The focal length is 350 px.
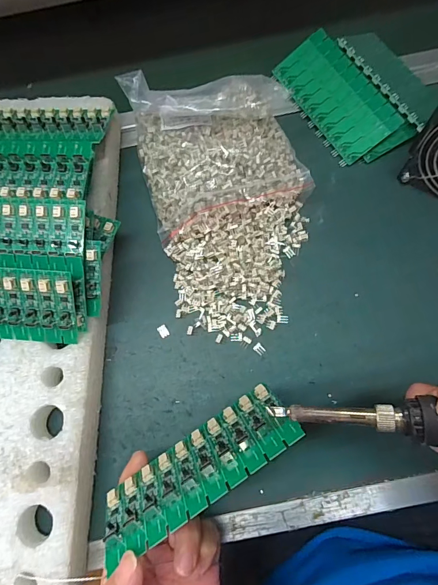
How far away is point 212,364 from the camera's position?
1.036 ft

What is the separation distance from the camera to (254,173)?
1.125ft

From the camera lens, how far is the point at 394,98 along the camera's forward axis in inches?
14.05

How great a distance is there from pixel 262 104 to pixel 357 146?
0.351ft

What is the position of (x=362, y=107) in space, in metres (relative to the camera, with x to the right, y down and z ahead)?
(0.146, -0.189, 0.361)

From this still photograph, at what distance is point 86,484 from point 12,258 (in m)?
0.19

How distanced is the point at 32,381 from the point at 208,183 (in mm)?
227

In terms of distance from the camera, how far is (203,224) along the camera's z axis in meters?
0.34

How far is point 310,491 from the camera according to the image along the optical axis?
28.2 centimetres

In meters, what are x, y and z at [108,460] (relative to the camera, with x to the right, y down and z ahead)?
(-0.093, 0.141, 0.299)

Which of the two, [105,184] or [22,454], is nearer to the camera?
[22,454]

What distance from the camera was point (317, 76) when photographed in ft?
1.23

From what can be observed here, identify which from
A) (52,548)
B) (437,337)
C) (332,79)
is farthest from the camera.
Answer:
(332,79)

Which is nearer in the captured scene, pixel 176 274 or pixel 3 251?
pixel 3 251

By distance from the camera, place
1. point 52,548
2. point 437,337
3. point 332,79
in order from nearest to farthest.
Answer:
point 52,548 → point 437,337 → point 332,79

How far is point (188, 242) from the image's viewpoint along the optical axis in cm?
33.7

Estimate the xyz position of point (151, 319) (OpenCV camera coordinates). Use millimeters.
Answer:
(-63, 26, 331)

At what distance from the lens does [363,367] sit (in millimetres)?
308

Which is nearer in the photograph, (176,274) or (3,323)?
(3,323)

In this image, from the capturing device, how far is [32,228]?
0.29m

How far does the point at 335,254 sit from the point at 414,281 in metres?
0.08

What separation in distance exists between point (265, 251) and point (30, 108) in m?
0.27

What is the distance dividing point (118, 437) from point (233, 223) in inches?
8.65
